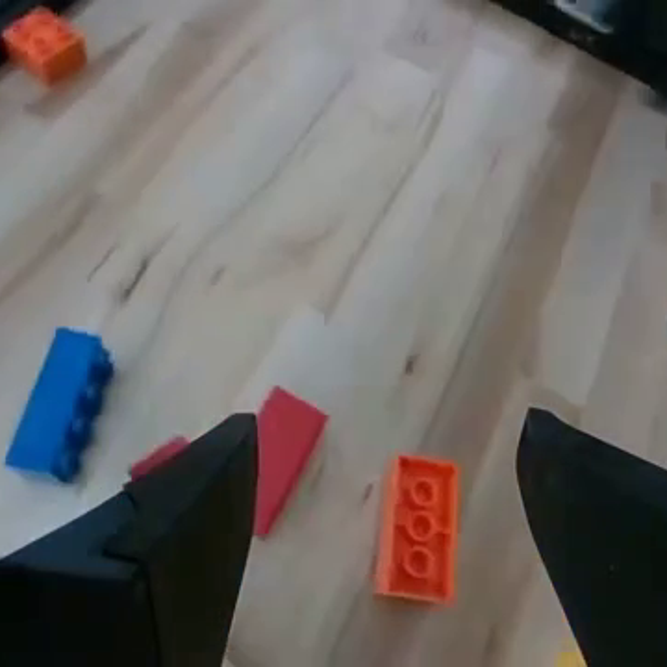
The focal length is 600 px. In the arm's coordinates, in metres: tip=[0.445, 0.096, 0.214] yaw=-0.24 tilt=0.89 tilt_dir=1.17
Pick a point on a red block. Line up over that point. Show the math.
Red block: pixel (293, 419)
Going straight down, the gripper lands at: (271, 592)
Gap right in the picture ≈ 0.003 m
Gap up in the picture ≈ 0.072 m
Picture right, in the arm's axes = (cos(yaw), sin(yaw)) = (cos(-0.24), sin(-0.24)) = (0.971, -0.238)
Picture up, in the arm's axes = (-sin(yaw), cos(yaw)) = (0.238, 0.971)
Move = gap right × picture right + gap up × picture up = 0.003 × (0.971, -0.238) + 0.072 × (0.238, 0.971) = (0.020, 0.069) m
Target = tip + move = (0.445, 0.096) + (0.020, 0.069) = (0.465, 0.165) m
Distance to move = √(0.020² + 0.069²) = 0.072 m
Lined up before the move (within 0.02 m)? 0.072 ≥ 0.02, so no
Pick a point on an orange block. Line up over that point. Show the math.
Orange block: pixel (417, 543)
Going straight down, the gripper lands at: (271, 592)
Gap right in the picture ≈ 0.066 m
Gap up in the picture ≈ 0.021 m
Picture right, in the arm's axes = (cos(yaw), sin(yaw)) = (cos(-0.24), sin(-0.24)) = (0.971, -0.238)
Picture up, in the arm's axes = (-sin(yaw), cos(yaw)) = (0.238, 0.971)
Move = gap right × picture right + gap up × picture up = 0.066 × (0.971, -0.238) + 0.021 × (0.238, 0.971) = (0.069, 0.005) m
Target = tip + move = (0.445, 0.096) + (0.069, 0.005) = (0.514, 0.101) m
Distance to move = √(0.069² + 0.005²) = 0.069 m
Lined up before the move (within 0.02 m)? 0.069 ≥ 0.02, so no
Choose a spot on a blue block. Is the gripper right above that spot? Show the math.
Blue block: pixel (62, 408)
Going straight down, the gripper lands at: (271, 592)
Gap right in the picture ≈ -0.099 m
Gap up in the picture ≈ 0.066 m
Picture right, in the arm's axes = (cos(yaw), sin(yaw)) = (cos(-0.24), sin(-0.24)) = (0.971, -0.238)
Picture up, in the arm's axes = (-sin(yaw), cos(yaw)) = (0.238, 0.971)
Move = gap right × picture right + gap up × picture up = -0.099 × (0.971, -0.238) + 0.066 × (0.238, 0.971) = (-0.080, 0.088) m
Target = tip + move = (0.445, 0.096) + (-0.080, 0.088) = (0.365, 0.184) m
Distance to move = √((-0.080)² + 0.088²) = 0.119 m
Lined up (within 0.02 m)? 0.119 ≥ 0.02, so no
